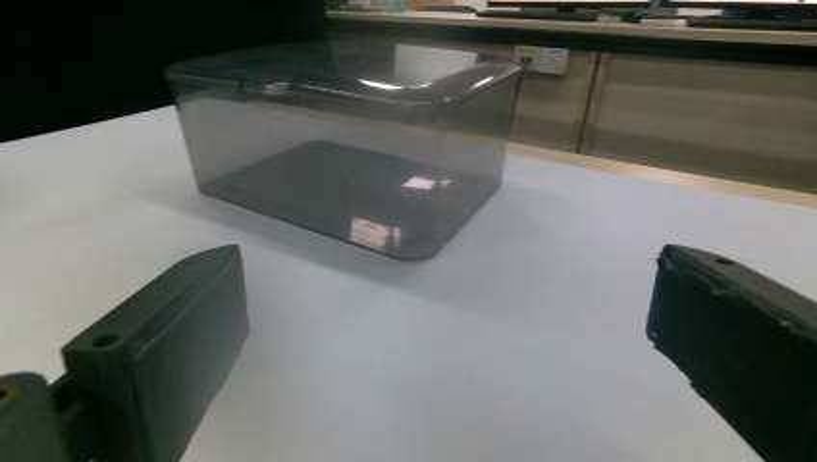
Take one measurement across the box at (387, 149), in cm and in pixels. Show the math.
Real size ≈ 24.8 cm
Opposite edges: (183, 126), (501, 163)
Size in pixels = √((501 - 183)² + (163 - 126)²) = 320 px
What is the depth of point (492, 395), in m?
0.181
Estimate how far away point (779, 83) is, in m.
1.155
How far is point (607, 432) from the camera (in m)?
0.165
